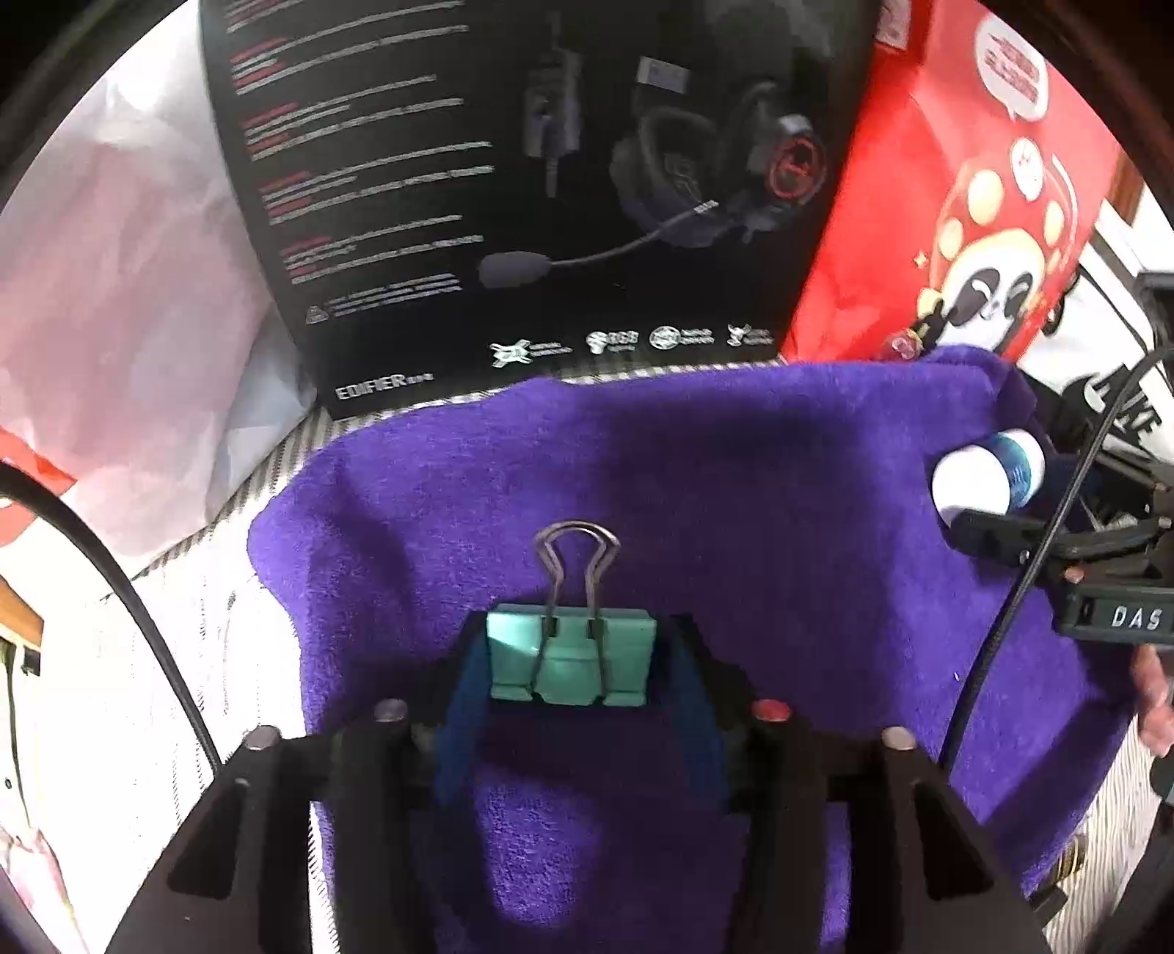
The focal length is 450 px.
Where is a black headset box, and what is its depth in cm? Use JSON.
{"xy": [478, 194], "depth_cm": 10.7}
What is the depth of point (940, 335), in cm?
15.8
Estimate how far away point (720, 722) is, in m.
0.07
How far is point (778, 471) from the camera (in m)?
0.15
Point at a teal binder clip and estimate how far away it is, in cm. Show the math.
Location: (556, 654)
Endpoints: (491, 611), (649, 614)
Apparent span = √((649 − 491)² + (614 − 611)²) = 158 px
Real span ≈ 3.9 cm
Distance from the camera = focal length × real span ÷ apparent span = 450 × 3.9 ÷ 158 = 11.1 cm
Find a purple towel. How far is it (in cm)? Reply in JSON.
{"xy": [764, 501], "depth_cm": 14.6}
